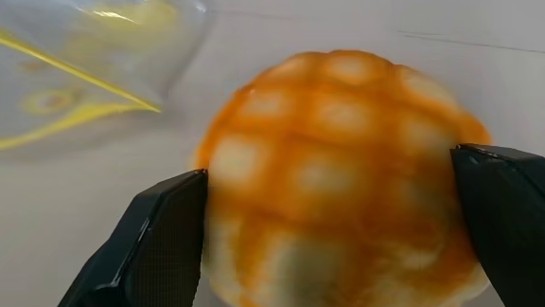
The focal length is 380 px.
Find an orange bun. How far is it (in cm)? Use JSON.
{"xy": [338, 199], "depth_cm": 7.8}
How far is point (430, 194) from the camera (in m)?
0.084
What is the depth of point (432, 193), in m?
0.084
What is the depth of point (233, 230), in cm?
8.4
